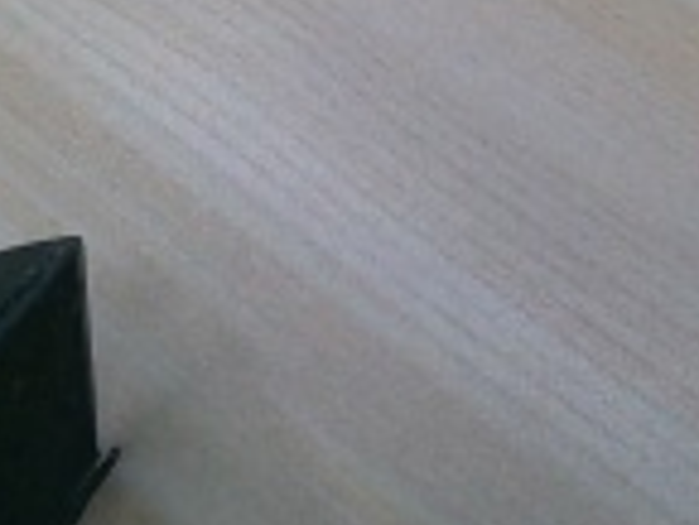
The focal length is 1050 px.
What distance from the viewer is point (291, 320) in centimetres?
11.1

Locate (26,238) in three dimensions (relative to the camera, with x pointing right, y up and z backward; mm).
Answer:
(-35, 3, -117)

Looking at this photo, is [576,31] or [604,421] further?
[576,31]

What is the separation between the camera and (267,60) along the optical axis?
0.413ft

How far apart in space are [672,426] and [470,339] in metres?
0.02

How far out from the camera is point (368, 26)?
5.00 inches

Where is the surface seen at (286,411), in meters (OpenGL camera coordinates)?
(-0.006, -0.015, -0.107)

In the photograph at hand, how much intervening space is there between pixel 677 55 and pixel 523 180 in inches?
1.02

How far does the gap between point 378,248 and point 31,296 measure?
45 mm

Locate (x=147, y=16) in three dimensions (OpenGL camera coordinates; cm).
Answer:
(-2.5, 3.0, -13.0)

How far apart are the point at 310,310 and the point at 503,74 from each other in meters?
0.04

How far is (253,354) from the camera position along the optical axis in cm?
11.0

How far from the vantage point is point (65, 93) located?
0.12 metres

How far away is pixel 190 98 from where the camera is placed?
0.12m

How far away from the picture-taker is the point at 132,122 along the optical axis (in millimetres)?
123

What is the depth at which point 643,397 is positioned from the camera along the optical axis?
0.10 m

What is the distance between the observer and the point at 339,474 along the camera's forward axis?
4.09 inches

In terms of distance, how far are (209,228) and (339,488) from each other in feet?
0.11

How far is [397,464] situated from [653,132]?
0.05m
